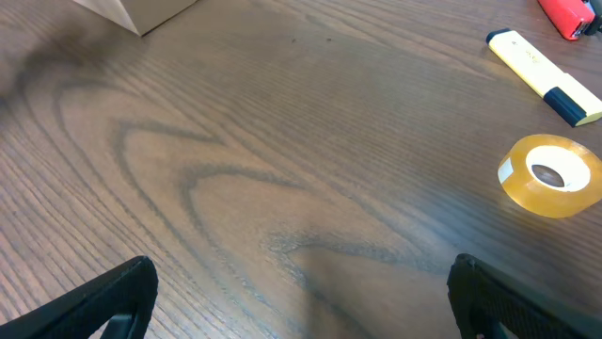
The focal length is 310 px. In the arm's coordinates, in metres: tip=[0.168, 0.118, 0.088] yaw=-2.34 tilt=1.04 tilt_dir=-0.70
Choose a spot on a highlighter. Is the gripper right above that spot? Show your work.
Highlighter: pixel (569, 98)
Spot straight below the gripper: (315, 325)
Offset right in the image ≈ 0.199 m
Offset up in the image ≈ 0.154 m
Image right, in the arm's axes = (cos(yaw), sin(yaw)) = (cos(-2.34), sin(-2.34)) = (-0.696, -0.718)
Image up, in the arm's axes = (-sin(yaw), cos(yaw)) = (0.718, -0.696)
Move = offset right * image right + offset up * image up = 0.199 * (-0.696, -0.718) + 0.154 * (0.718, -0.696) = (-0.028, -0.250) m
Target = tip + move = (0.168, 0.118) + (-0.028, -0.250) = (0.140, -0.132) m
Length of the move = sqrt((-0.028)^2 + (-0.250)^2) = 0.252 m
Lined up (within 0.02 m)? 0.252 >= 0.02, so no
